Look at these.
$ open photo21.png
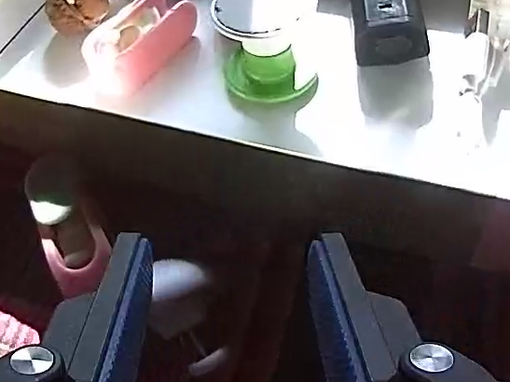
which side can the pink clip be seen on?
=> Left
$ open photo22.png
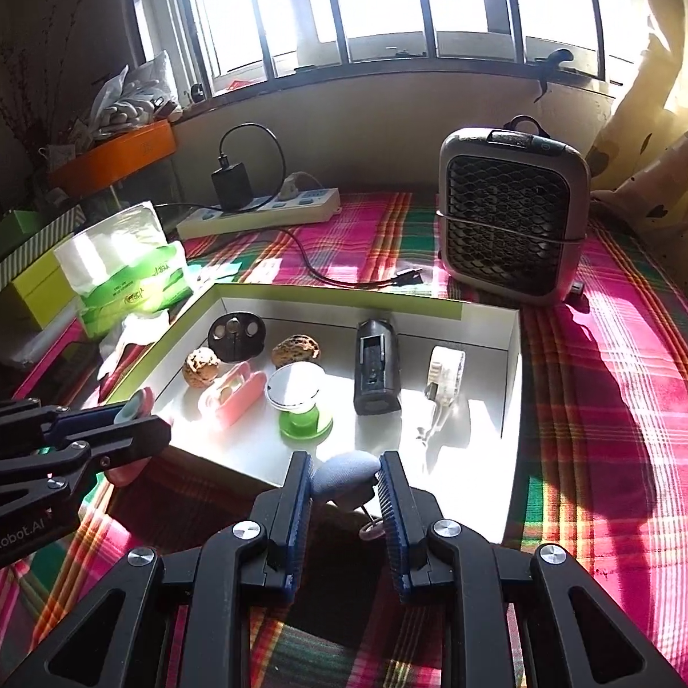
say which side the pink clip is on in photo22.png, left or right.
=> Left
